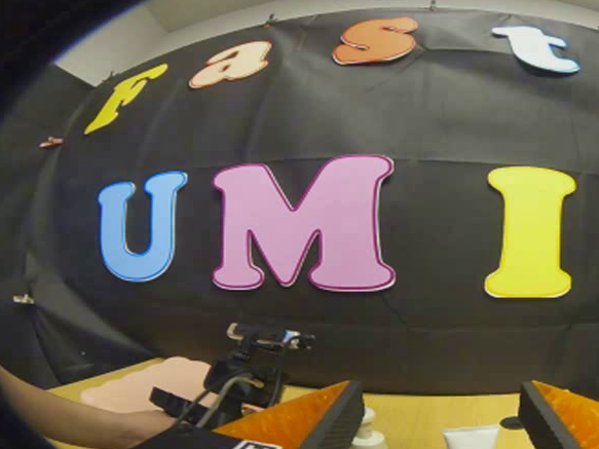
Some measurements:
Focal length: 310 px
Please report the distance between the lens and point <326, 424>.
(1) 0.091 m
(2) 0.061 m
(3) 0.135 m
1
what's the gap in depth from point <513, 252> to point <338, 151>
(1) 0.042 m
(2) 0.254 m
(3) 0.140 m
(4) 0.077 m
3
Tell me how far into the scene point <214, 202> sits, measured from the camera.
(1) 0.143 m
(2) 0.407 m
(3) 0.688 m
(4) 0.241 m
3
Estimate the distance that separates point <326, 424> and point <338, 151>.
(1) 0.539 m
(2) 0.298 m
1
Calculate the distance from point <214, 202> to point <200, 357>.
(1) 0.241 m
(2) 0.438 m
2
